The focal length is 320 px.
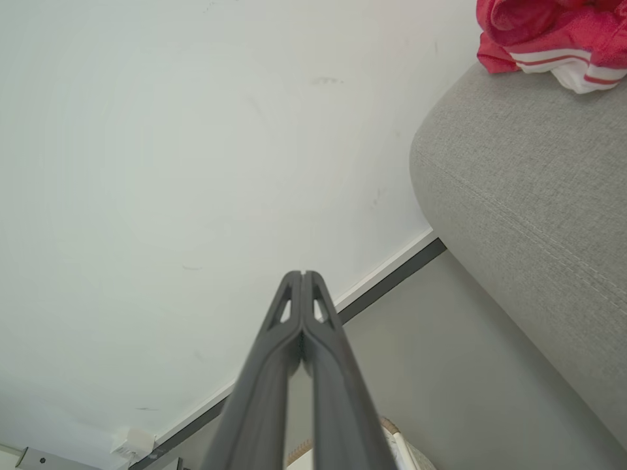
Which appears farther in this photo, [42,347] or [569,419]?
[42,347]

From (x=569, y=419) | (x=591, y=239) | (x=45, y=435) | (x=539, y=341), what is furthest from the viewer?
(x=45, y=435)

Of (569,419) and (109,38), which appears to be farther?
(109,38)

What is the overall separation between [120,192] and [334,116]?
0.389 metres

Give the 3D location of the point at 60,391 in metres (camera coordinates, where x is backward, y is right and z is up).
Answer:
(-0.762, -0.665, -0.410)

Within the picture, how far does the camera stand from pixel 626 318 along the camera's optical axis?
166mm

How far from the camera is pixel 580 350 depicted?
20.1cm

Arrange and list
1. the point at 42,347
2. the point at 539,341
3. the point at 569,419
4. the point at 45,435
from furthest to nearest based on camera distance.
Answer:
the point at 45,435, the point at 42,347, the point at 569,419, the point at 539,341

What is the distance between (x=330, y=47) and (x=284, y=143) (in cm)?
15.7

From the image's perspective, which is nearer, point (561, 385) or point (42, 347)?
point (561, 385)

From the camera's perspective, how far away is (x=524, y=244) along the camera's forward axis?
237 mm

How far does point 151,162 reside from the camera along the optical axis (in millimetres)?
533

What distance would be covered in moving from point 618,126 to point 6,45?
2.265ft

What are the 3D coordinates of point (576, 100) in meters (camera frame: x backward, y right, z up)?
(-0.237, 0.193, 0.100)

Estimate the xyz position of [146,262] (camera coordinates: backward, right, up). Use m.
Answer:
(-0.618, -0.334, -0.054)

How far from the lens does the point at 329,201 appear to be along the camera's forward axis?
2.008 ft

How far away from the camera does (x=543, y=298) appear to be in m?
0.225

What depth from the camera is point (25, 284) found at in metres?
0.605

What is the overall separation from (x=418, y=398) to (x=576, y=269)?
430 millimetres

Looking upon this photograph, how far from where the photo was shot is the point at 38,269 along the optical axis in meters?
0.594

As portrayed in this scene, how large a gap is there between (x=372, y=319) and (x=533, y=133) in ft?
1.787

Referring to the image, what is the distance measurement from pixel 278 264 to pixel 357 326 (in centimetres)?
24.9

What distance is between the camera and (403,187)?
0.620m
